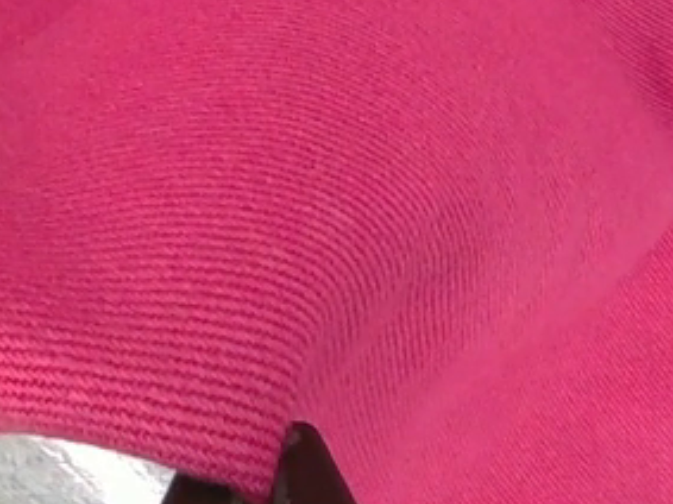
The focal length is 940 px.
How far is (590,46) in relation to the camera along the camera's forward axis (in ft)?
0.669

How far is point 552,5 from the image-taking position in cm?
19.6

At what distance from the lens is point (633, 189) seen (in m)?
0.210

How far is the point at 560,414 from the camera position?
0.239 metres

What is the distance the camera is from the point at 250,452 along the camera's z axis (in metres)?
0.083

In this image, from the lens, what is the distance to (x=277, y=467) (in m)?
0.083

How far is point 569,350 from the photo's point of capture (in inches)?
9.22

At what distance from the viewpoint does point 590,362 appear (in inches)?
9.37

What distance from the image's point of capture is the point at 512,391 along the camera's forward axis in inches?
8.95
